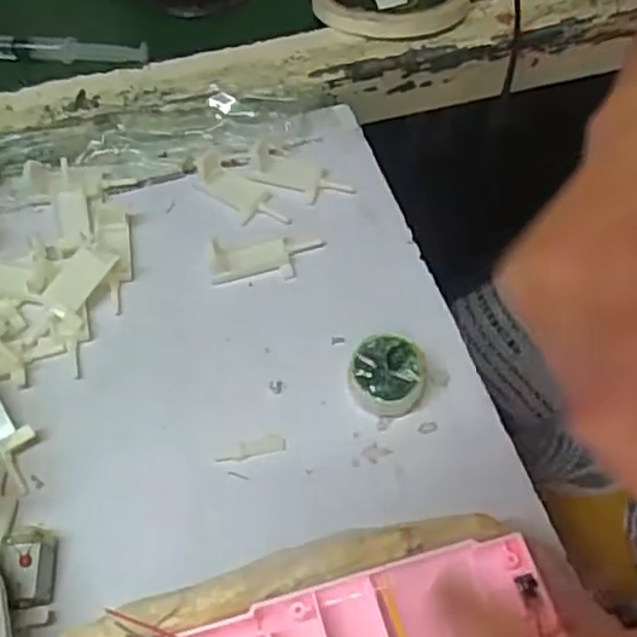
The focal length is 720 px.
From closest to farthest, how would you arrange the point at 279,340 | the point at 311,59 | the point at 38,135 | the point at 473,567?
the point at 473,567 → the point at 279,340 → the point at 38,135 → the point at 311,59

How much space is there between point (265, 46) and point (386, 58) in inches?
2.92

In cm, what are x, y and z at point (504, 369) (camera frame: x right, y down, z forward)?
(22.7, 6.1, 91.6)

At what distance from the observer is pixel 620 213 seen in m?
0.204

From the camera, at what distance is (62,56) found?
16.94 inches

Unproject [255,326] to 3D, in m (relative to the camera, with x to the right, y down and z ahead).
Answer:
(-0.031, 0.004, 0.348)

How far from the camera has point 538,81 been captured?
0.484m

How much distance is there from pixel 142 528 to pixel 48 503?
0.041 m

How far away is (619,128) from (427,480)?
158 mm

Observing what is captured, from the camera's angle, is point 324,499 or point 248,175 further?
point 248,175

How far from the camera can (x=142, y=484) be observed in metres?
0.308

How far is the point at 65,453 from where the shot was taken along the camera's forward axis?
313mm

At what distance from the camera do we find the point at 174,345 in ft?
1.124

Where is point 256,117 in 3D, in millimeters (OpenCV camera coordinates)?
(-35, -114, 403)

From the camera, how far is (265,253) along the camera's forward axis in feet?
1.206

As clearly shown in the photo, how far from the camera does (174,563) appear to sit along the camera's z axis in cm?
29.6

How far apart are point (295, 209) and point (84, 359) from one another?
0.439 feet

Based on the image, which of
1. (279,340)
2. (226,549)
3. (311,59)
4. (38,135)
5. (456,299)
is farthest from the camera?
(456,299)

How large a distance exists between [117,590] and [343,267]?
0.179m

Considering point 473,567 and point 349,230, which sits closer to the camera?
point 473,567

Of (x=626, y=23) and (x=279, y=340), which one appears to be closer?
(x=279, y=340)

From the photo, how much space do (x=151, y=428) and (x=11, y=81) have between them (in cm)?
26.5

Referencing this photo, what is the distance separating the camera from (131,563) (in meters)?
0.294
